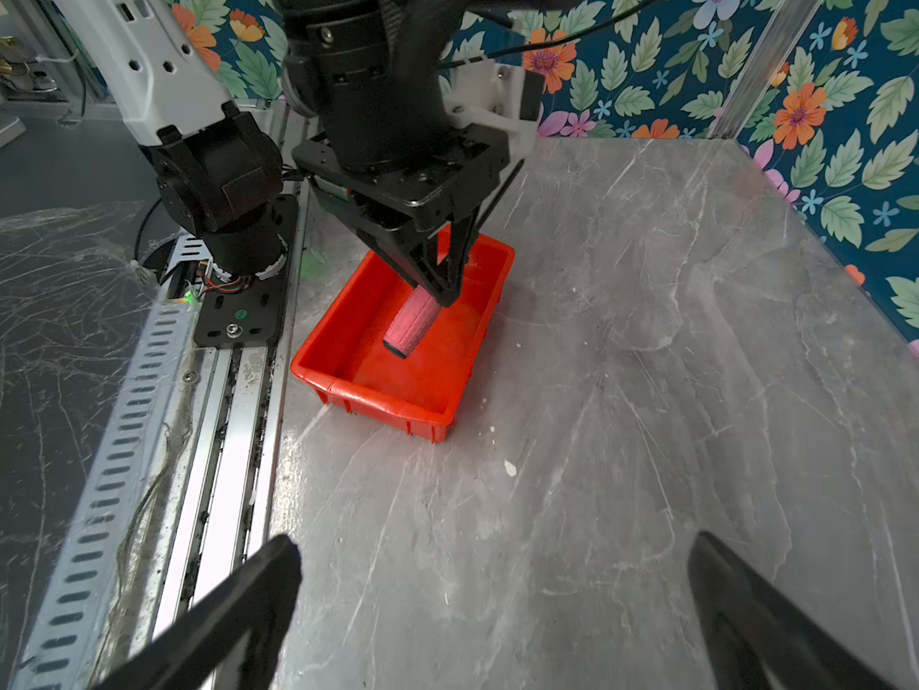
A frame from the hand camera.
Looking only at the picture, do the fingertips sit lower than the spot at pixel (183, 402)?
yes
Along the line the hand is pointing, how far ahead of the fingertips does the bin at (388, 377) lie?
262 millimeters
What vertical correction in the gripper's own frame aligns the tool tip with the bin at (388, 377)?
down: 116 millimeters
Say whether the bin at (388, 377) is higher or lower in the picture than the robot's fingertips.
higher
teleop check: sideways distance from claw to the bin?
left: 85 millimeters
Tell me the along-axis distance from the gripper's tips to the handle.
177 millimeters
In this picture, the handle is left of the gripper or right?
left
